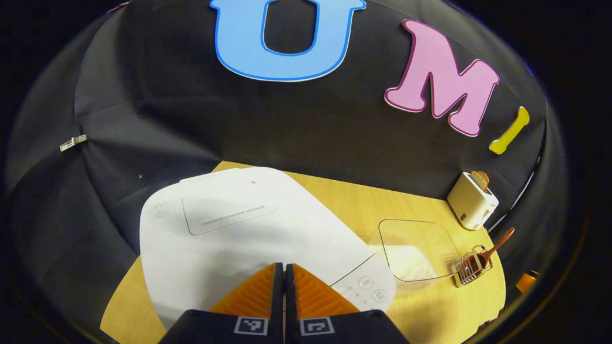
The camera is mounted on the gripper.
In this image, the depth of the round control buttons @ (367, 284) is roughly 14.4 centimeters.
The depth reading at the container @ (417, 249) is 39.2 centimeters.
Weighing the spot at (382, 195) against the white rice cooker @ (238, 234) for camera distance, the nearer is the white rice cooker @ (238, 234).
